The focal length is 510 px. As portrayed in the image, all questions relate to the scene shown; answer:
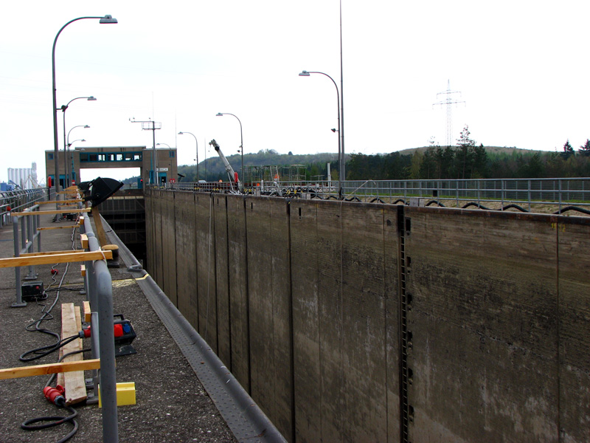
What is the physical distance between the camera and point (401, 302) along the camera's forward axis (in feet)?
28.1

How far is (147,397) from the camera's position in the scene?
5391mm

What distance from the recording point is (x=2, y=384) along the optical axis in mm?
5613

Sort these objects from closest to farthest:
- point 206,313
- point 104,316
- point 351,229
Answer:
point 104,316, point 351,229, point 206,313

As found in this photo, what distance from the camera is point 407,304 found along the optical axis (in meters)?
8.43

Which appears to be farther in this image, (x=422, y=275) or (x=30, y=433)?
(x=422, y=275)

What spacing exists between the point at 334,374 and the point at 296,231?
3743 millimetres

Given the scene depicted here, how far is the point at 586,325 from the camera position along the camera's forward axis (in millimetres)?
5605

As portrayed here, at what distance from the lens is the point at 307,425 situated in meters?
12.0

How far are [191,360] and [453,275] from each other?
13.0 ft

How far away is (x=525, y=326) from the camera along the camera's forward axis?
20.8ft

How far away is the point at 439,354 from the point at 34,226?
10.7 m

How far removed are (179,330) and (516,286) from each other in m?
4.77

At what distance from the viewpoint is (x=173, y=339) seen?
719 cm

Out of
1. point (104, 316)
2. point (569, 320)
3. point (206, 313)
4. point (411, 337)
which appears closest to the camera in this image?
point (104, 316)

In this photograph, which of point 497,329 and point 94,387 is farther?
point 497,329

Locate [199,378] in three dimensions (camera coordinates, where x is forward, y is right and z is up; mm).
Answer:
(5805, -1094, -1796)

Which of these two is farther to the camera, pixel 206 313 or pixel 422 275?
pixel 206 313

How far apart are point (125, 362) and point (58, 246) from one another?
970 cm

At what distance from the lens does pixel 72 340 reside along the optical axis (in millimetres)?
6395

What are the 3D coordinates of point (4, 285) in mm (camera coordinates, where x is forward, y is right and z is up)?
(10156, -5833, -1279)

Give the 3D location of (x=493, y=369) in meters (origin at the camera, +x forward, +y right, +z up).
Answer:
(6.75, 2.64, -1.97)

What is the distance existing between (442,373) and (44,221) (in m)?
22.8
